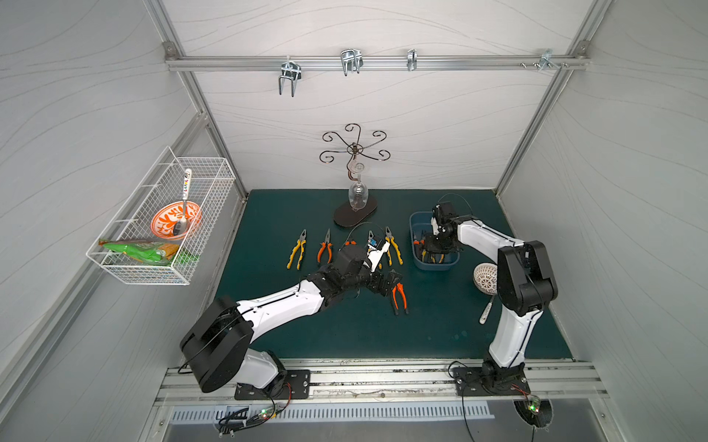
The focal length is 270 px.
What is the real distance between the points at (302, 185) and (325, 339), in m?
0.691
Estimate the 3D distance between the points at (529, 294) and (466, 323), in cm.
39.2
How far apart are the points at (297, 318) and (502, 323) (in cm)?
45.7
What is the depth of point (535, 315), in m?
0.546
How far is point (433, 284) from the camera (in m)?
0.974
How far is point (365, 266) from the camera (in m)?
0.754
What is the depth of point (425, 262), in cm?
97.9
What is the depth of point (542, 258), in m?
0.541
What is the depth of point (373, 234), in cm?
107.2
